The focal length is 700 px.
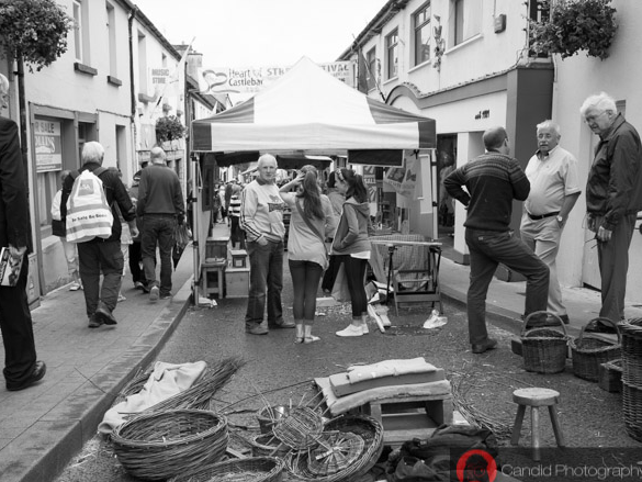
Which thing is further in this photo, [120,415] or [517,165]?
[517,165]

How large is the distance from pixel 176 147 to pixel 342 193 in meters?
14.1

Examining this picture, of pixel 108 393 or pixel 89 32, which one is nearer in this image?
pixel 108 393

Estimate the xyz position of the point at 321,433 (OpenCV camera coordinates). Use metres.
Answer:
(0.00, 1.12, 4.09)

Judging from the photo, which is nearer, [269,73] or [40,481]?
[40,481]

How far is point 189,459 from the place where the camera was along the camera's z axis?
3.87 metres

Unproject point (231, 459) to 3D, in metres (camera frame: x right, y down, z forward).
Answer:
(-0.50, 1.22, 3.92)

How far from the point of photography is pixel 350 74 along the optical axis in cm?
2137

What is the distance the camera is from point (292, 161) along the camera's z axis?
1544 cm

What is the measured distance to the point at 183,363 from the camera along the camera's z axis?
6.03 metres

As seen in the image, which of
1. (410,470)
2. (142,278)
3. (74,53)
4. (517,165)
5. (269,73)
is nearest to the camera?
(410,470)

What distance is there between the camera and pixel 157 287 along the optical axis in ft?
30.0

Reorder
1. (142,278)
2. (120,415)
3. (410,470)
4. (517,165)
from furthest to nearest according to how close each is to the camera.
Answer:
(142,278)
(517,165)
(120,415)
(410,470)

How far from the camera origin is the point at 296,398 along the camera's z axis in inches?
209

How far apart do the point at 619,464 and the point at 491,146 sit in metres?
3.37

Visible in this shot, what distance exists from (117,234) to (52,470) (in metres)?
3.84

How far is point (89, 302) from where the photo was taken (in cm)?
736

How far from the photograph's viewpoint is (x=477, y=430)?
3796mm

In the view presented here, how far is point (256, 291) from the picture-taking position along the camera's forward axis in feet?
25.2

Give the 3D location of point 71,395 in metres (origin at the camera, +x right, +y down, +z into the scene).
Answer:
(-1.74, 1.08, 4.89)

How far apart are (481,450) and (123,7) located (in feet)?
48.6

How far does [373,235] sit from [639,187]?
439 cm

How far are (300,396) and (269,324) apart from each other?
2630 mm
